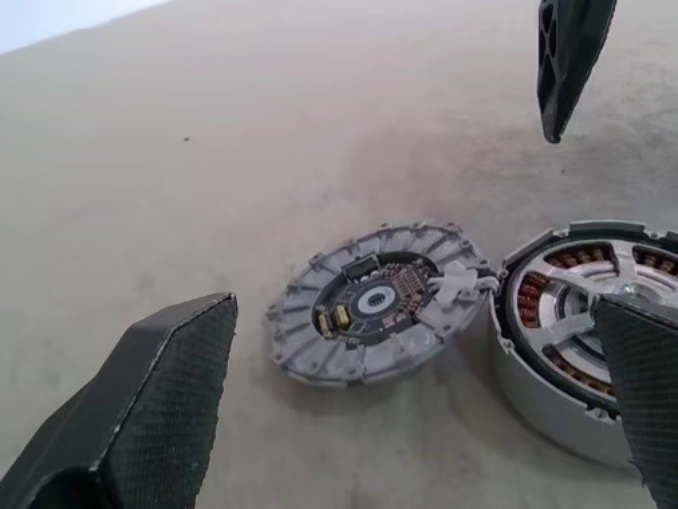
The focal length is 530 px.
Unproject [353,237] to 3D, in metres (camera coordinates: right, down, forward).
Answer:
(0.007, -0.008, 0.248)

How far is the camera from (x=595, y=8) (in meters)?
0.168

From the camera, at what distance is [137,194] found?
0.999 feet

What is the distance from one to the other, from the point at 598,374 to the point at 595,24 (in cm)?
11.4

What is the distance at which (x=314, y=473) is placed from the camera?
159mm

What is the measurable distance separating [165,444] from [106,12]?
2.420 feet

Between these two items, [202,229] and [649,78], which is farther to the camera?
[649,78]

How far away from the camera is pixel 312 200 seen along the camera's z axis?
0.910 ft

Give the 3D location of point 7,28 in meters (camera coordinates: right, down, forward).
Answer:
(-0.368, -0.251, 0.604)

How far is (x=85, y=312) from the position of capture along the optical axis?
0.758 feet

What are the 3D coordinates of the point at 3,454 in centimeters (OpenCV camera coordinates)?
(-11.3, 6.8, 18.0)

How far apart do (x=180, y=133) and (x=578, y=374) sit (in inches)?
11.84

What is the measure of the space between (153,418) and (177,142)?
1.015 ft

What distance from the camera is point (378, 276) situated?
210 millimetres

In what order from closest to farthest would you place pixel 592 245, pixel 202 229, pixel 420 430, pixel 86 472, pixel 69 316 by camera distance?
pixel 86 472
pixel 420 430
pixel 592 245
pixel 69 316
pixel 202 229

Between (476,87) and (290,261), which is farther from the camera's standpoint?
(476,87)

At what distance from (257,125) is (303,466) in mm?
253

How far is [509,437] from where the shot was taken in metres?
0.160

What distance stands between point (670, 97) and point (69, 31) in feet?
2.138

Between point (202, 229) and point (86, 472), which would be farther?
point (202, 229)

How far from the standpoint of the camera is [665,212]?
0.234m

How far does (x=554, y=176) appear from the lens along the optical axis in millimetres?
267

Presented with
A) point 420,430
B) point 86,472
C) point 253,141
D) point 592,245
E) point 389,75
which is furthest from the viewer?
point 389,75
